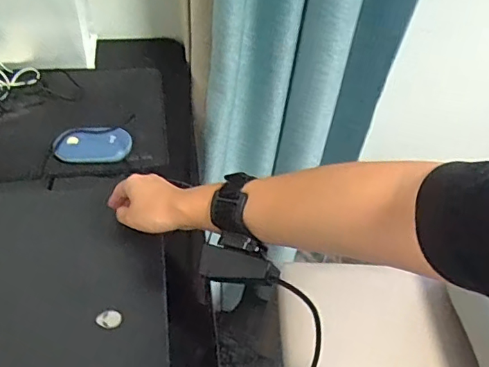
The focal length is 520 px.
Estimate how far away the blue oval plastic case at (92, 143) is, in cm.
70.6
